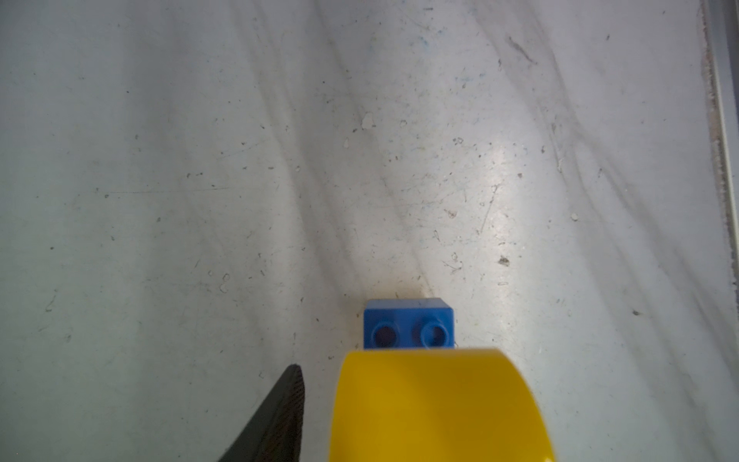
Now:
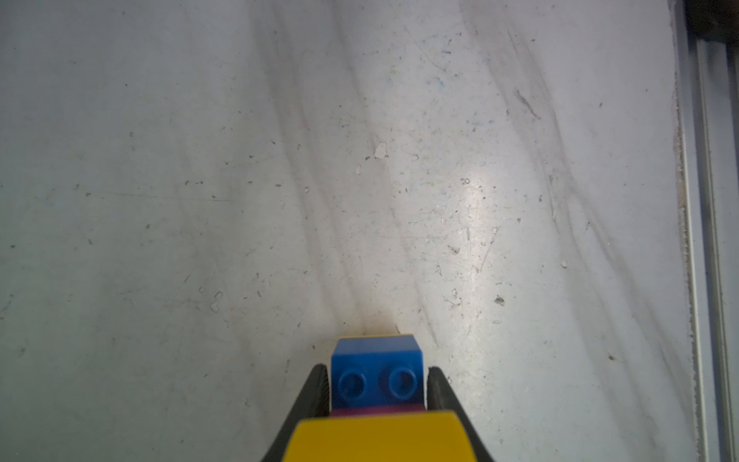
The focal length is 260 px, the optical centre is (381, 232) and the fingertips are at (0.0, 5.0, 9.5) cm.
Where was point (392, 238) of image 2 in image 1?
[386, 207]
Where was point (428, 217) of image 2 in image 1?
[421, 183]
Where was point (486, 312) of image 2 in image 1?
[490, 273]
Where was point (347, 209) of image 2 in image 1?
[338, 183]
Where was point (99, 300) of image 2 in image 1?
[125, 289]
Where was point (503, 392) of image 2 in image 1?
[514, 355]
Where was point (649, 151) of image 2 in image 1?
[671, 81]
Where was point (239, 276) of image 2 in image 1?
[242, 258]
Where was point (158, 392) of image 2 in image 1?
[182, 368]
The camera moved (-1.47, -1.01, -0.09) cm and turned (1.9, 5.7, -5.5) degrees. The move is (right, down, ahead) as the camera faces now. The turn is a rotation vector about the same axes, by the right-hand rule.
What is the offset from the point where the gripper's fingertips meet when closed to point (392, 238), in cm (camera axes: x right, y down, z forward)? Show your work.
In image 1: (386, 207)
Lens distortion: small
With the camera's turn undone = (386, 207) rotated by (-1.9, -5.7, 5.5) degrees = (362, 215)
Shift in x = 362 - 392 = -30 px
Pixels from centre = 362 - 381 = -19 px
Depth = (focal length · move right - pixels from centre · move ahead) / shift = (260 · (-1.47) - (-19) · (-0.09)) / (-30) = (-382.2 - 1.71) / (-30) = -383.91 / (-30) = 12.8 cm
Right of the camera = (x - centre x) · depth / focal length = (392 - 381) · 12.8 / 260 = 0.5 cm
Down from the camera = (y - centre y) · depth / focal length = (238 - 232) · 12.8 / 260 = 0.3 cm
From the fingertips = (right, down, depth) - fingertips = (0.5, 0.3, 12.8) - (0.0, 5.0, 9.5) = (0.5, -4.7, 3.3) cm
Is that point where the fingertips would close? no
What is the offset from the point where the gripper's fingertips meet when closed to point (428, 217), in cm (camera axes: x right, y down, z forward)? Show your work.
In image 1: (421, 183)
Lens distortion: small
With the camera's turn undone = (421, 183) rotated by (-1.9, -5.7, 5.5) degrees = (399, 195)
Shift in x = 399 - 428 = -29 px
Pixels from centre = 399 - 381 = 18 px
Depth = (focal length · move right - pixels from centre · move ahead) / shift = (260 · (-1.47) - 18 · (-0.09)) / (-29) = (-382.2 - (-1.62)) / (-29) = -380.58 / (-29) = 13.1 cm
Right of the camera = (x - centre x) · depth / focal length = (428 - 381) · 13.1 / 260 = 2.4 cm
Down from the camera = (y - centre y) · depth / focal length = (217 - 232) · 13.1 / 260 = -0.8 cm
From the fingertips = (right, down, depth) - fingertips = (2.4, -0.8, 13.1) - (0.0, 5.0, 9.5) = (2.4, -5.8, 3.6) cm
Is that point where the fingertips would close? no
